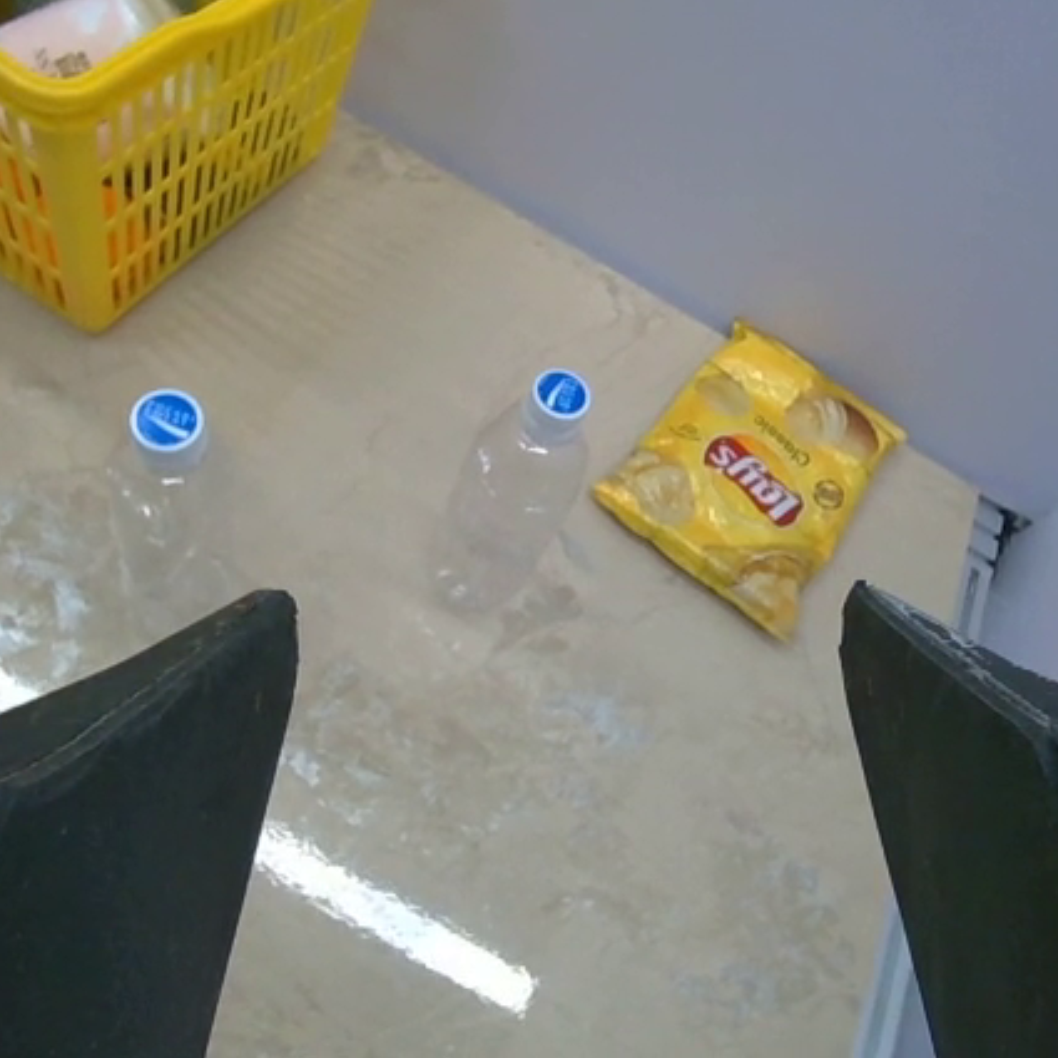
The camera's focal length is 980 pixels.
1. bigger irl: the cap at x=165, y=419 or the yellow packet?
The yellow packet
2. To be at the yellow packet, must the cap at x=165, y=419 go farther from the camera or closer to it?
Farther
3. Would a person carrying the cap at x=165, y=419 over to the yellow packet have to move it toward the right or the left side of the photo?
Right
